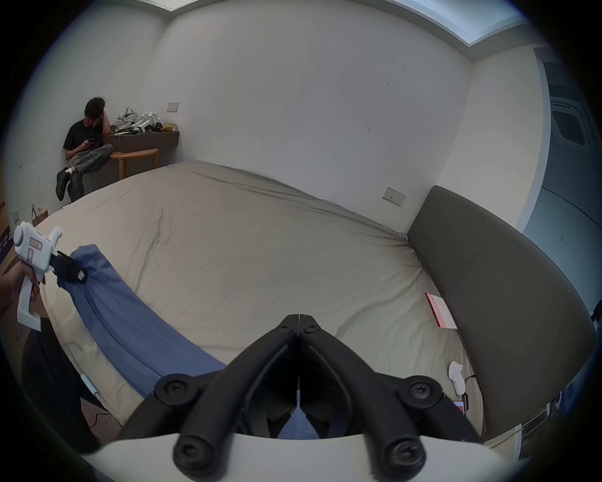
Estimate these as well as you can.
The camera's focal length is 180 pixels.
How far off is the spot at column 185, row 263 from whoever took this picture? (Unit: cm) Leave out the unit.
44.8
Given the spot at column 342, row 235 and the spot at column 237, row 376, return the one closer to the camera.
spot at column 237, row 376
Could you tell me how far apart the spot at column 180, row 111 and the spot at column 280, row 167 really are? (Unit: cm) Leave out the unit.
120.3
I'd like to know the distance between the spot at column 185, row 263 and the spot at column 226, row 221. (Unit: cm) Leave out the unit.
28.6
How far from the camera would you say the spot at column 180, row 111 is? (Unit: cm) Leave out the unit.
112.6
